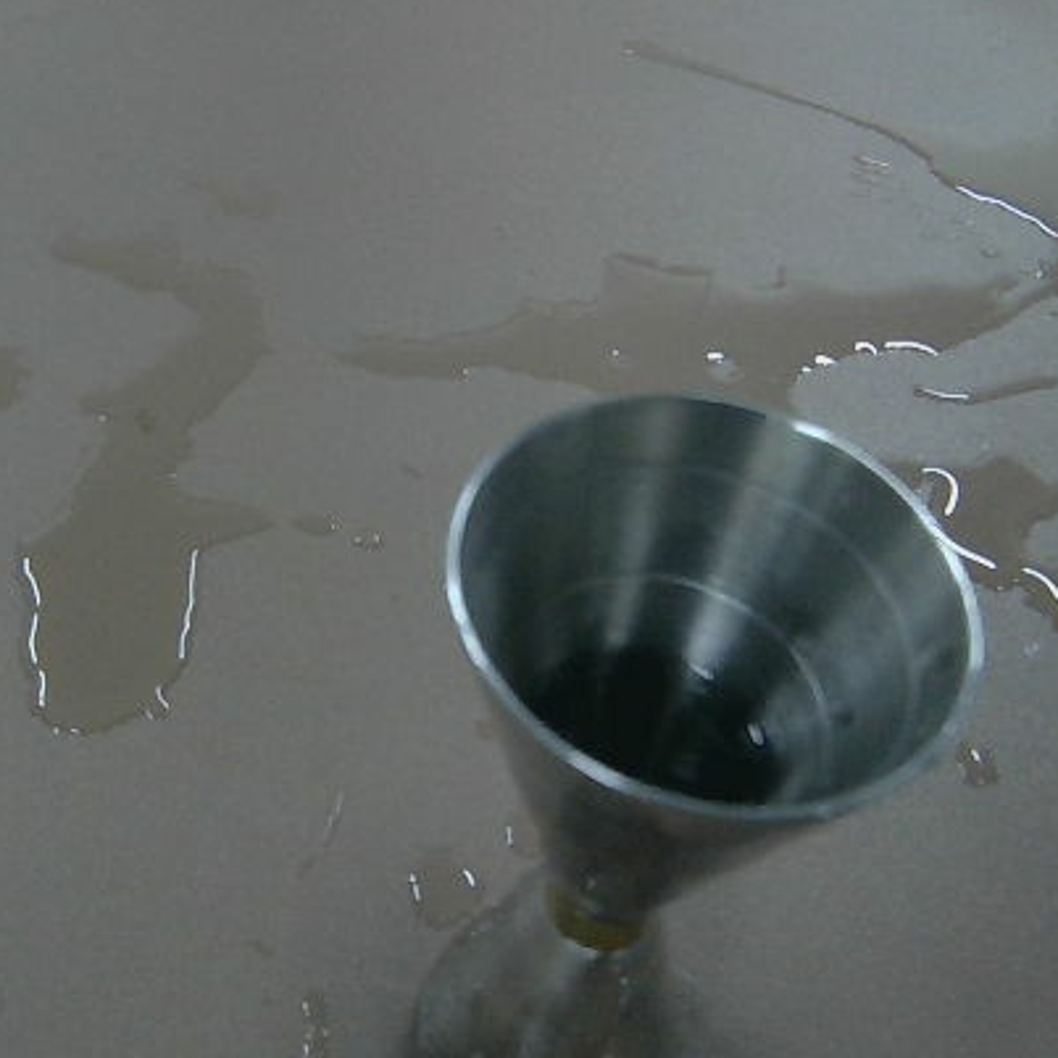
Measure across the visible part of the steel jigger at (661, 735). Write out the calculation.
Actual span ≈ 3.6 cm
Opposite edges: (492, 721), (933, 760)
Span in pixels = √((933 - 492)² + (760 - 721)²) = 443 px
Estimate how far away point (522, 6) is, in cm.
43.1
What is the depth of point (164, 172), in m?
0.346
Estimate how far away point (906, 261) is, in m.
0.342
